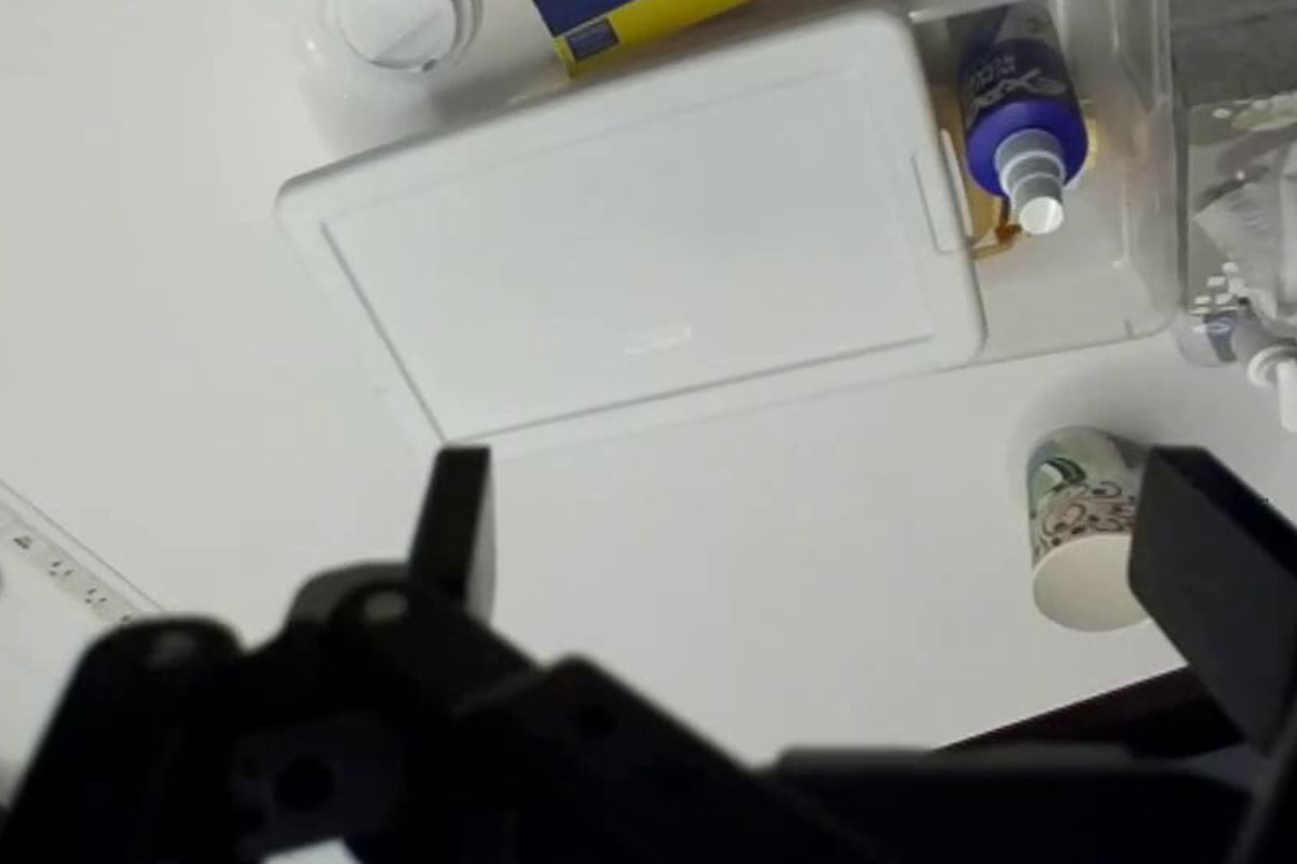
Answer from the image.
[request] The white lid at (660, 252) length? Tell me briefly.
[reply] The span of the white lid at (660, 252) along its longest direction is 32 cm.
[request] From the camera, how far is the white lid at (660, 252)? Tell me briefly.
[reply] The camera is separated from the white lid at (660, 252) by 60 cm.
